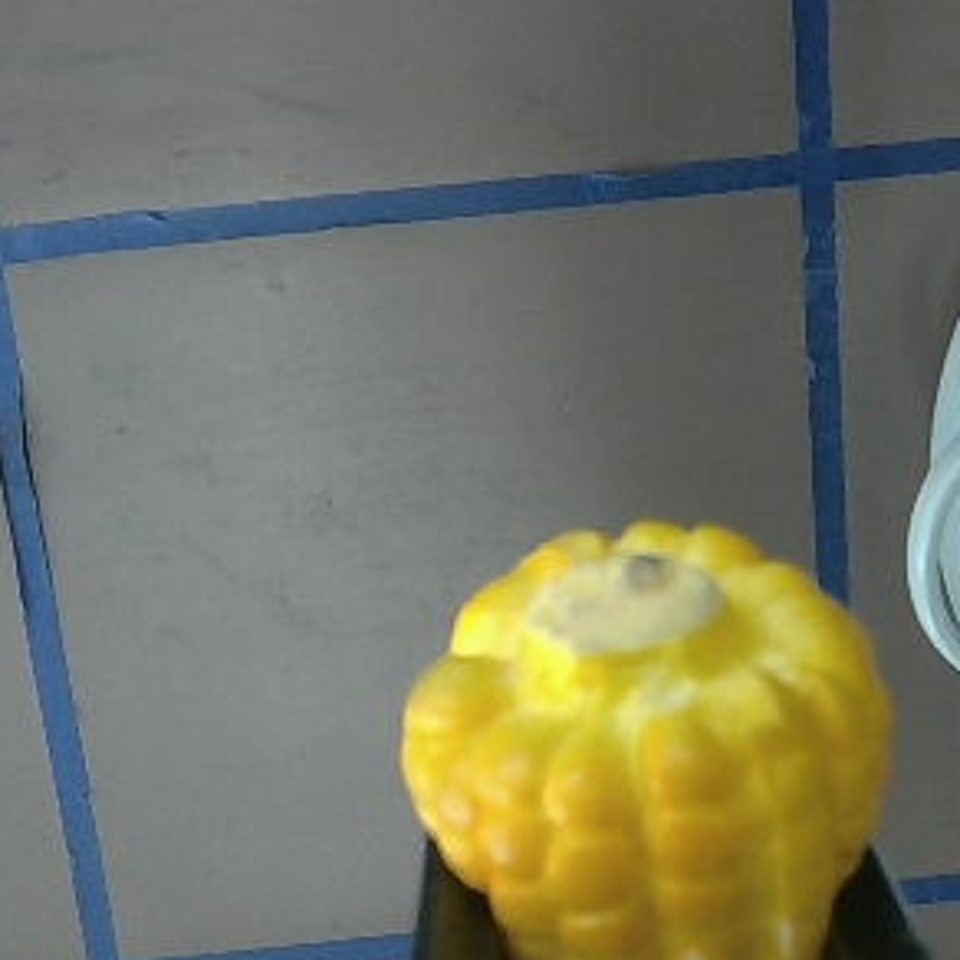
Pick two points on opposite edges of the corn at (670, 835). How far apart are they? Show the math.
Real size ≈ 3.9 cm
Endpoints: (432, 835), (869, 835)
Apparent size = 869 - 432 = 437 px
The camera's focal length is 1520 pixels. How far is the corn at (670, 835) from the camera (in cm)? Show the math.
Distance from the camera = focal length × real size / apparent size = 1520 × 3.9 / 437 = 13.6 cm
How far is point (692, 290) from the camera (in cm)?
44.5
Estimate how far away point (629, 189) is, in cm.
43.7
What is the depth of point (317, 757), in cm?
47.3
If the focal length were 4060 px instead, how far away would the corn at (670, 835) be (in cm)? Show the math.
Distance from the camera = focal length × real size / apparent size = 4060 × 3.9 / 437 = 36.2 cm
